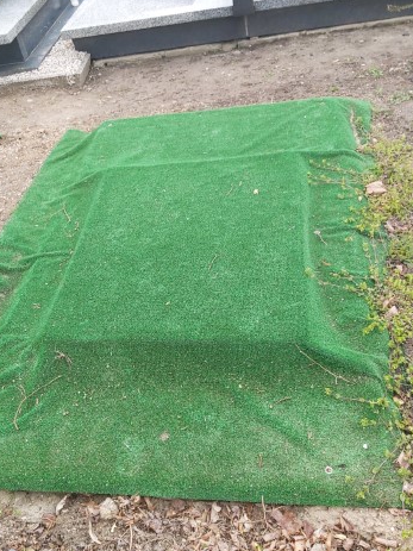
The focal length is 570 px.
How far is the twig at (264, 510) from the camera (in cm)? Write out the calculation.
Endpoints: (263, 496), (265, 523)
Physical size ≈ 6.6 cm
Size in the image = sqrt((265 - 263)^2 + (523 - 496)^2) = 27 px
Distance = focal length * physical size / size in the image = 570 * 6.6 / 27 = 139.3 cm
